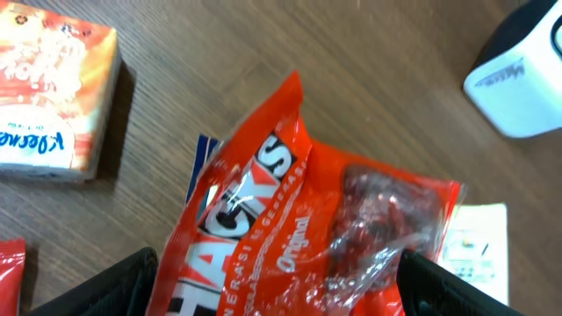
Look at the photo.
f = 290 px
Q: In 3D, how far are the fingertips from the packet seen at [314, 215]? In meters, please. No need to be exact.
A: 0.03 m
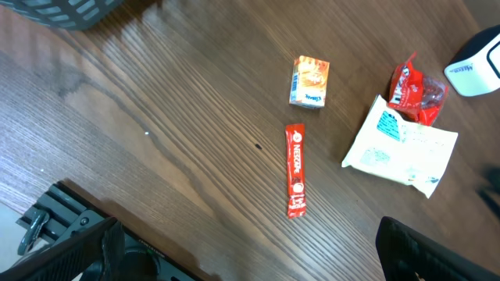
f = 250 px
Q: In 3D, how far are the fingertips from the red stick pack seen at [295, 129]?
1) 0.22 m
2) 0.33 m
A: 2
